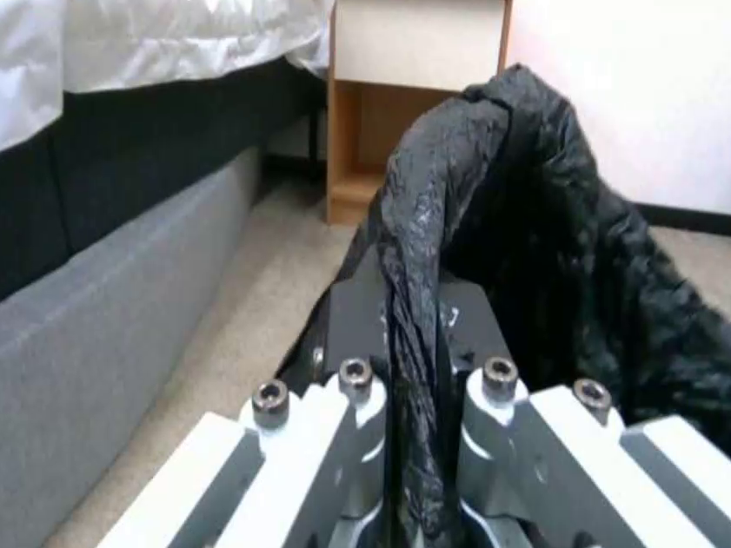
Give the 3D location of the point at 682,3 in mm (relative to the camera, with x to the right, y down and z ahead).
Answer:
(812, -519, 1090)

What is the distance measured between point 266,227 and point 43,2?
2.544ft

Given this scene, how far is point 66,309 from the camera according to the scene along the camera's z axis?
0.407 meters

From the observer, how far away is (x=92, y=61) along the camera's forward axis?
38.5 cm

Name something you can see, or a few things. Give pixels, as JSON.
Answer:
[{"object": "black liner", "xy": [553, 250]}]

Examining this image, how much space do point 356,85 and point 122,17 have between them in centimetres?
88.5

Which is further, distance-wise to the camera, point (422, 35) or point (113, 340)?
point (422, 35)

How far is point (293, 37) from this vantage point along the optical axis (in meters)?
0.819

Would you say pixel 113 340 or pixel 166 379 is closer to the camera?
pixel 113 340

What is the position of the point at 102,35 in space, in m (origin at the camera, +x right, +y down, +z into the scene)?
(-0.238, -0.162, 0.378)

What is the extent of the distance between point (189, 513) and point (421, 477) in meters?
0.052

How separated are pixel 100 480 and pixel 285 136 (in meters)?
1.070

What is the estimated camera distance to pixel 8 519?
1.201 ft

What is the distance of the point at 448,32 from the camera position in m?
0.932

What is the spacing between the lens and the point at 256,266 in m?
0.911

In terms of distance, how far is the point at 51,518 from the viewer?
1.346ft

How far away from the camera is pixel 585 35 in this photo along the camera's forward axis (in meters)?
1.157

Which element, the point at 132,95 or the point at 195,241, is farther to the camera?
the point at 195,241
